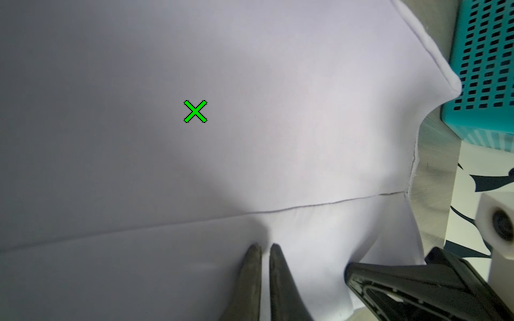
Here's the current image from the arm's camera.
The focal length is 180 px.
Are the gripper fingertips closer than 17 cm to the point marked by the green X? Yes.
